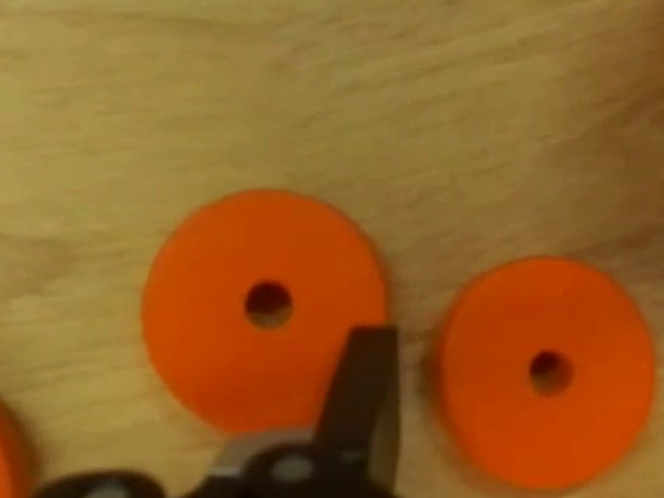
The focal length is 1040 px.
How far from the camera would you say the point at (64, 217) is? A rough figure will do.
17 cm.

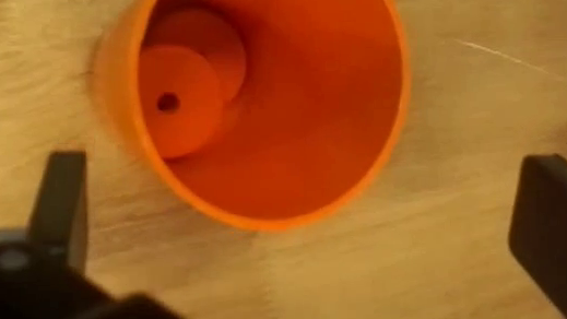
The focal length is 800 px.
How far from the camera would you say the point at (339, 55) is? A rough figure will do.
24 cm.

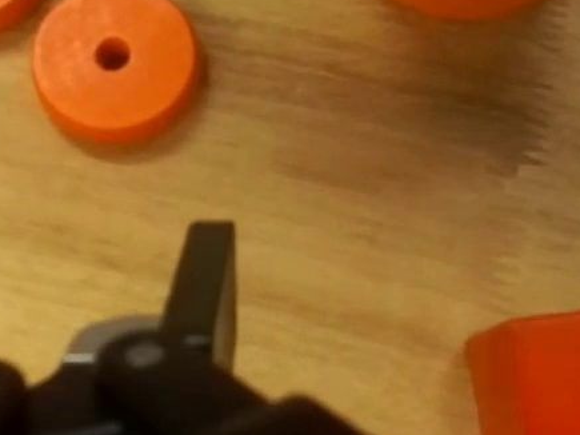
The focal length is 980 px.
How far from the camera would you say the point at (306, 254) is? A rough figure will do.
22 cm.

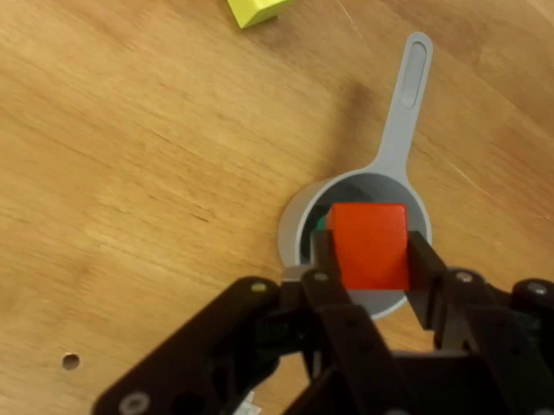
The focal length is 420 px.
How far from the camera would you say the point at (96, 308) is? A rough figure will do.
25 cm.

